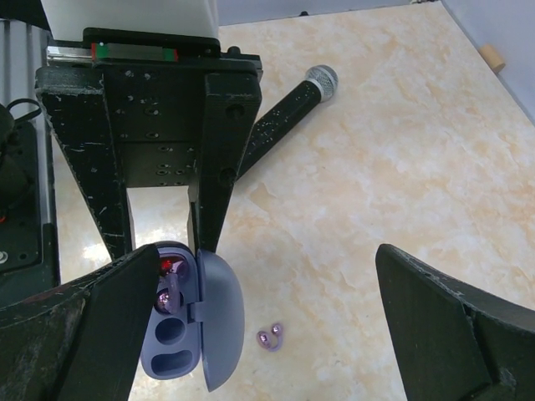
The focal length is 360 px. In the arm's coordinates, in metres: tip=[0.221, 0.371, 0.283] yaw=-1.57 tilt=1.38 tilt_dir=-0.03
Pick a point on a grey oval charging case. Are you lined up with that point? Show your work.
Grey oval charging case: pixel (197, 333)
Where the gripper would land, going straight down: (238, 344)
Gap right in the image ≈ -0.027 m
Gap up in the image ≈ -0.026 m, ignoring height (the point only appears above the landing spot because of the viewpoint)
Image right, in the arm's axes = (cos(yaw), sin(yaw)) = (cos(-1.57), sin(-1.57)) = (0.001, -1.000)
Image up, in the arm's axes = (-sin(yaw), cos(yaw)) = (1.000, 0.001)
Move = gap right × image right + gap up × image up = -0.027 × (0.001, -1.000) + (-0.026) × (1.000, 0.001) = (-0.026, 0.027) m
New position = tip + move = (0.221, 0.371) + (-0.026, 0.027) = (0.195, 0.398) m
Distance to move = √((-0.026)² + 0.027²) = 0.037 m
Lined up (within 0.02 m)? 0.037 ≥ 0.02, so no
